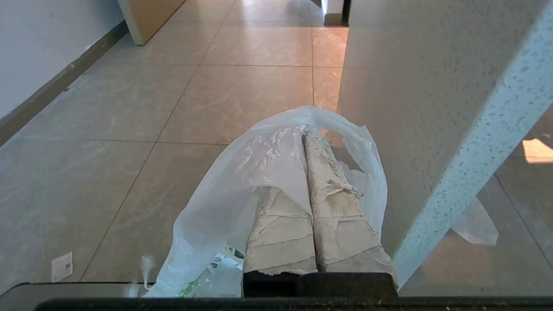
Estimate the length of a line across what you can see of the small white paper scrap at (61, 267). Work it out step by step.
Actual size ≈ 5.8 cm
Edges: (51, 267), (72, 267)
Size in the image = 72 − 51 = 21 px
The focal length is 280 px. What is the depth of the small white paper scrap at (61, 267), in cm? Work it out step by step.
Distance from the camera = focal length × actual size / size in the image = 280 × 5.8 / 21 = 77.3 cm
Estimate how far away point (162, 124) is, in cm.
115.3
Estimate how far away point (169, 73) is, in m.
1.440
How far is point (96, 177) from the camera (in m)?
0.958
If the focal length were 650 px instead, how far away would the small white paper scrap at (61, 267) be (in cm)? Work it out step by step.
Distance from the camera = focal length × actual size / size in the image = 650 × 5.8 / 21 = 179.5 cm
